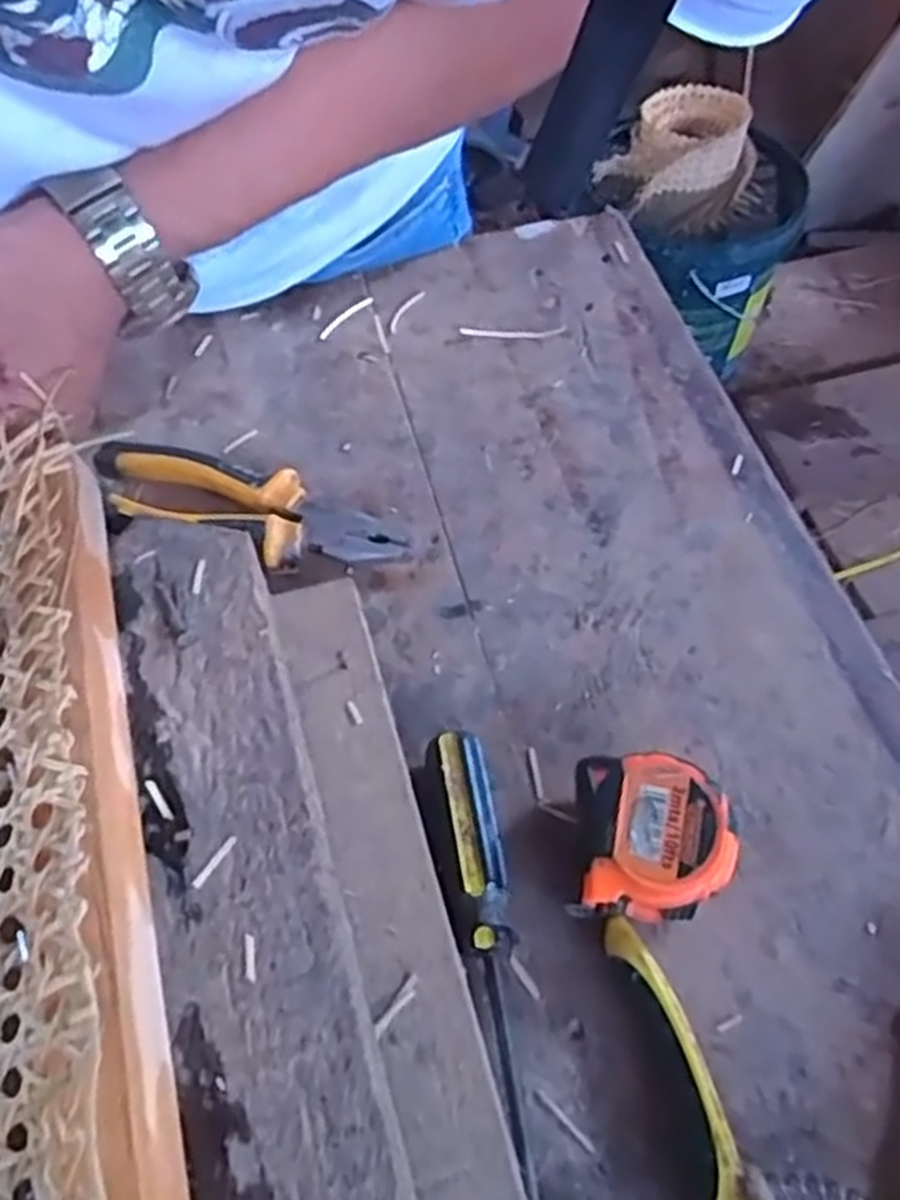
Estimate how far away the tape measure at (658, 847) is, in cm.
36.5
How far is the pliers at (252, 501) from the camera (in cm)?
46.6
